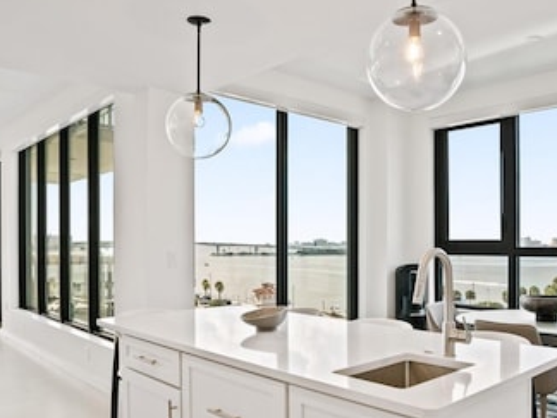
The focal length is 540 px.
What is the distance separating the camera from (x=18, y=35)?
126 inches

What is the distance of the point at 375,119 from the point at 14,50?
11.5ft

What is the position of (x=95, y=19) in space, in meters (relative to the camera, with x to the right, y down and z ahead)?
(-0.94, -0.98, 3.00)

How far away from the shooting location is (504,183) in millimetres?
5210

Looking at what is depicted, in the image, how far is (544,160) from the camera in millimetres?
4952

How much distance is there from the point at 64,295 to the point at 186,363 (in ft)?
13.0

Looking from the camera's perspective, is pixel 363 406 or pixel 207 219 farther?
pixel 207 219

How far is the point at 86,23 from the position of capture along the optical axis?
3.05 meters

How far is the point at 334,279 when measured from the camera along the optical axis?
5653 millimetres

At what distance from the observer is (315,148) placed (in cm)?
551

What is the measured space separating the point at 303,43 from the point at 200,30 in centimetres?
59

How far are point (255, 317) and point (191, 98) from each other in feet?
4.44

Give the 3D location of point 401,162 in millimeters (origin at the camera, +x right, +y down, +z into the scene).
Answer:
(1376, -507, 5905)

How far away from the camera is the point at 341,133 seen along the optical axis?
5.78 m

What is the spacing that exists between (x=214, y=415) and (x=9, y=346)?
575 cm

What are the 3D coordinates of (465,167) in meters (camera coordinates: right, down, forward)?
(1.99, -0.43, 5.58)

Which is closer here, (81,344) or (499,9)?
(499,9)

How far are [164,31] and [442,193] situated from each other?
3.65 m

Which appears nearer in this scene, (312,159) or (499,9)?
(499,9)

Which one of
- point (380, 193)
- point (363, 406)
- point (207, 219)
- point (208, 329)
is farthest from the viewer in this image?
point (380, 193)

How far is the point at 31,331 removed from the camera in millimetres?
6346

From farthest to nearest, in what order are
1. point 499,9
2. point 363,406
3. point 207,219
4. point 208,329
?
point 207,219 > point 499,9 > point 208,329 > point 363,406

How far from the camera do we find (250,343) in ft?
7.25
